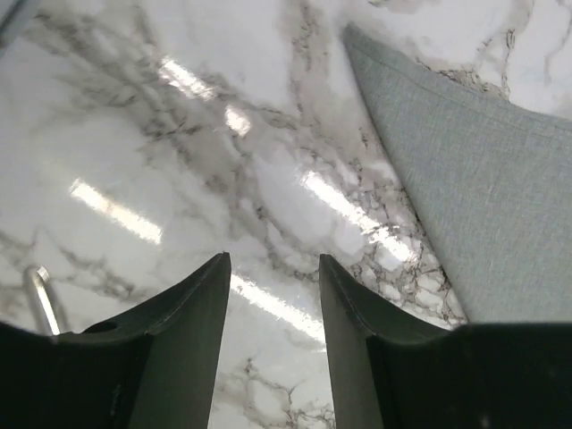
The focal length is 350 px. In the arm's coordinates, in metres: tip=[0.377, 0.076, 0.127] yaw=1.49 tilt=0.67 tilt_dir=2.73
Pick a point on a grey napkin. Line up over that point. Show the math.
Grey napkin: at (483, 164)
Where the gripper would land: (241, 207)
Gap right in the image ≈ 0.201 m
Gap up in the image ≈ 0.025 m
Image right, in the arm's axes = (cos(yaw), sin(yaw)) = (cos(1.49), sin(1.49)) = (0.081, 0.997)
Image up, in the arm's axes = (-sin(yaw), cos(yaw)) = (-0.997, 0.081)
Move = gap right · image right + gap up · image up = 0.201 · (0.081, 0.997) + 0.025 · (-0.997, 0.081) = (-0.009, 0.202) m
Goal = tip + move = (0.377, 0.076) + (-0.009, 0.202) = (0.368, 0.278) m
Length of the move = √((-0.009)² + 0.202²) = 0.202 m
Already lined up (within 0.02 m)? 0.202 ≥ 0.02, so no
